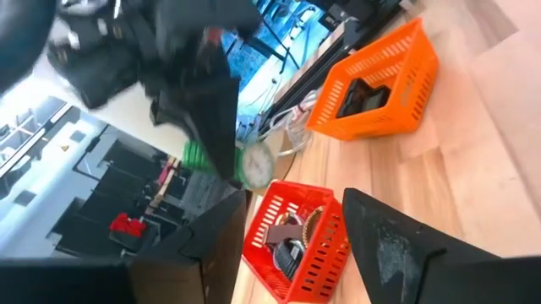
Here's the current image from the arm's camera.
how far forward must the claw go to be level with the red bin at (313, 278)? 10.3 centimeters
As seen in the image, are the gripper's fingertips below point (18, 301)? No
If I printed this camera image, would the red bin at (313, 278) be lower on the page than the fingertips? Yes
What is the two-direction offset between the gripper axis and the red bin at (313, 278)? Right by 2.7 centimeters; down by 14.0 centimeters
